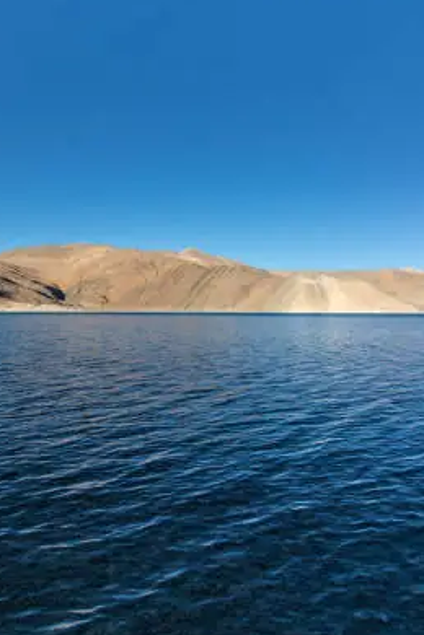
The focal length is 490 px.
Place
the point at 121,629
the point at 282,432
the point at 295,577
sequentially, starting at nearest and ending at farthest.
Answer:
the point at 121,629, the point at 295,577, the point at 282,432

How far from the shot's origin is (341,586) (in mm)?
10238

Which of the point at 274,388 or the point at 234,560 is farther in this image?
the point at 274,388

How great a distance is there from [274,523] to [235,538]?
1342 mm

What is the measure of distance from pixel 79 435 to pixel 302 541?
40.8 ft

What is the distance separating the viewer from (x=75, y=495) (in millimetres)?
15144

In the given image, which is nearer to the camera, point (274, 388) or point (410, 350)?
point (274, 388)

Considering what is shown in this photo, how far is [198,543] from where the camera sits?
12.2m

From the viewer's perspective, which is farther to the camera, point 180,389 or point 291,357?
point 291,357

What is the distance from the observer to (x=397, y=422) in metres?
24.4

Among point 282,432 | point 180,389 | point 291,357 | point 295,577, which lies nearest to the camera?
point 295,577

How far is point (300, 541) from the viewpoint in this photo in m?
12.2

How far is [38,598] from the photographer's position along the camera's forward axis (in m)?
9.98

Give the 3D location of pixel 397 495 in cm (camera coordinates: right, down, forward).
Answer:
(567, 549, 1515)

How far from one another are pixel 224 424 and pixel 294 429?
3324mm

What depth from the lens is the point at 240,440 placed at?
21062 mm

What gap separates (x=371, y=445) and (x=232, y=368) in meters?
23.1

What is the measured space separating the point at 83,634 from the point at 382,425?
1808 cm

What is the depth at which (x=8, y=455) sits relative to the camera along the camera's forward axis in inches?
751

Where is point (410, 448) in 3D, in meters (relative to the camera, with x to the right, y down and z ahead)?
(8.14, 5.43, 20.22)

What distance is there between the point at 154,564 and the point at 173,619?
6.71 ft

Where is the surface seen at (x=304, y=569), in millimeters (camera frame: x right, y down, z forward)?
(2027, 5525, 10973)

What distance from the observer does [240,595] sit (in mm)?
10042
